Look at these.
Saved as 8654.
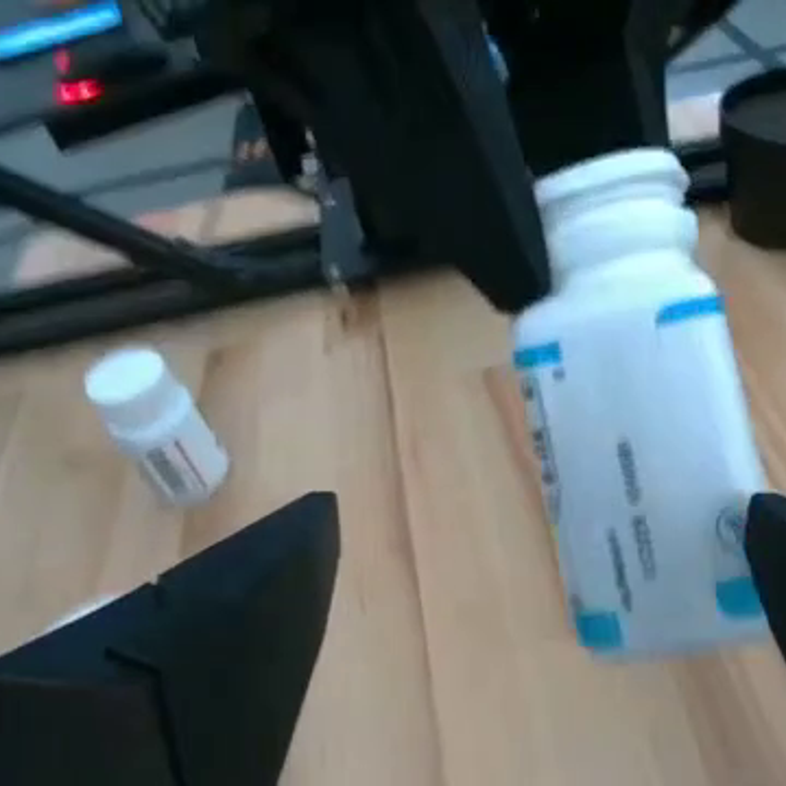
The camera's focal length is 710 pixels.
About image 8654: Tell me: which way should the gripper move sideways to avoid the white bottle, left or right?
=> left
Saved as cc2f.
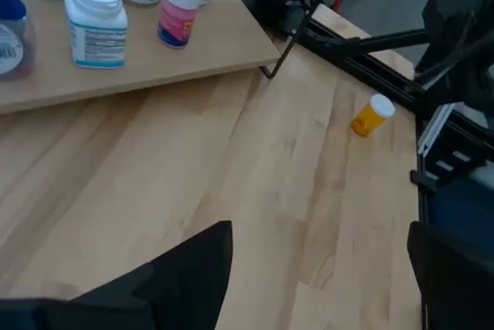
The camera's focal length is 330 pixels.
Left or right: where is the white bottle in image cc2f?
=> left
